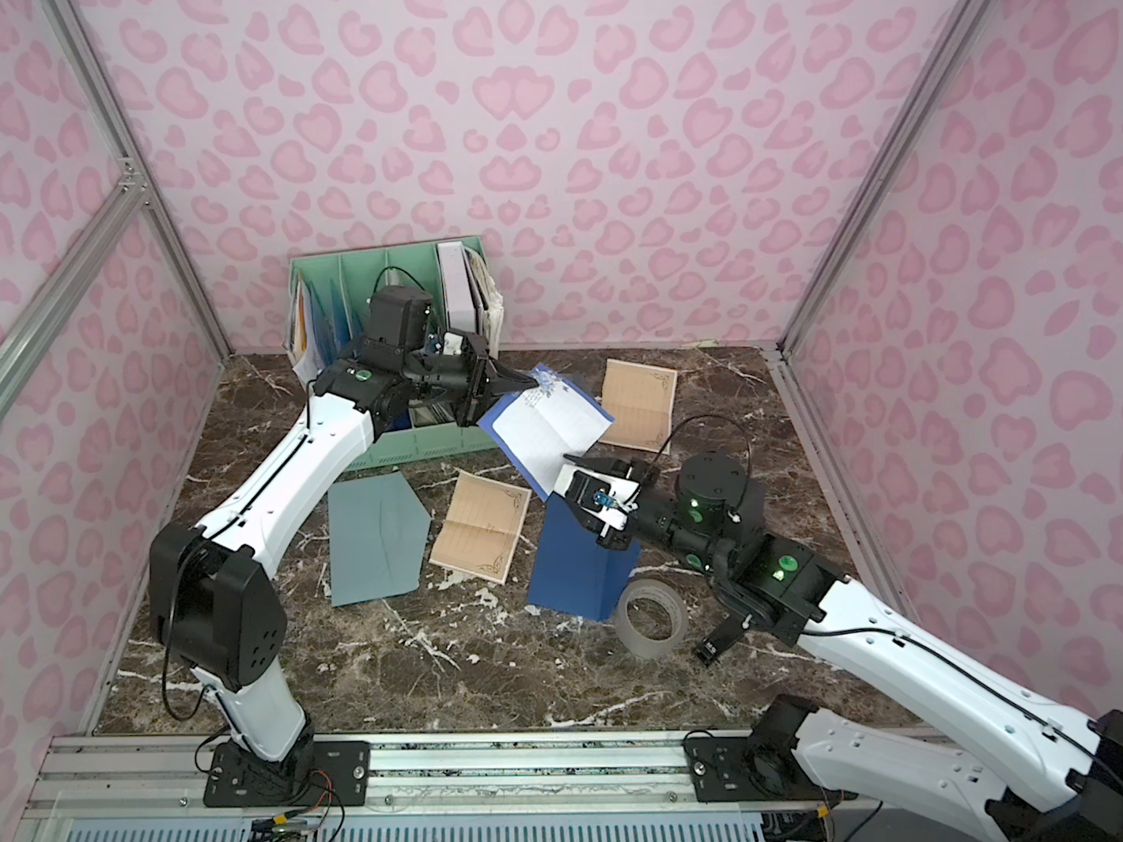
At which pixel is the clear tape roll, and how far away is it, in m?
(649, 618), 0.879 m
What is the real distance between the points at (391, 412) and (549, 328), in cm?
69.7
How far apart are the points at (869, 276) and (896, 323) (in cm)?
11.2
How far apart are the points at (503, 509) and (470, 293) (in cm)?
36.3
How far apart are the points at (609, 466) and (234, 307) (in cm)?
87.2
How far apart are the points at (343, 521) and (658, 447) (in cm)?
57.0
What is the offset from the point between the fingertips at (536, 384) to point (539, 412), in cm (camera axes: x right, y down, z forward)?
0.2, 3.4, -1.7
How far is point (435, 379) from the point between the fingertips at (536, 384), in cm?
14.1
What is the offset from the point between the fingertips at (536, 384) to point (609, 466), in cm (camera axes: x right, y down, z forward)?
6.9, 9.2, -10.0
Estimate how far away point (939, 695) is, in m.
0.443
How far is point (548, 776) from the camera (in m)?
0.760
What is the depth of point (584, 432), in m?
0.744
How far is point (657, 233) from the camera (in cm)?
107.3
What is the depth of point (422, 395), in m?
0.680
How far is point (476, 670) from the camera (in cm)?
83.4
